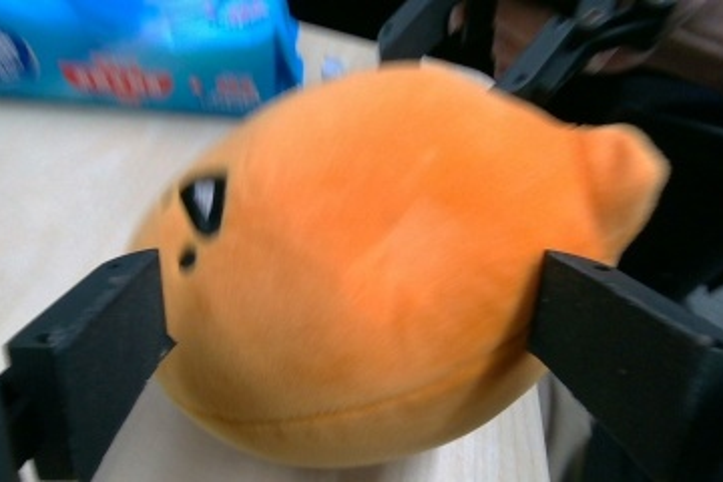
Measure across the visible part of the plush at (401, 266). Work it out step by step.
Actual size ≈ 9.1 cm
Edges: (219, 143), (525, 350)
Size in the image = √((525 − 219)² + (350 − 143)²) = 369 px
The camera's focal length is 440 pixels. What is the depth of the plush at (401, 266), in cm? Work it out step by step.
Depth = focal length × actual size / size in the image = 440 × 9.1 / 369 = 10.9 cm
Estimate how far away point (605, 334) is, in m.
0.075
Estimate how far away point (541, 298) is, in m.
0.094
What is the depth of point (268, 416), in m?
0.108
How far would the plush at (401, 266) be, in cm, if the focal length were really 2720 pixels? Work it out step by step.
Depth = focal length × actual size / size in the image = 2720 × 9.1 / 369 = 67.1 cm
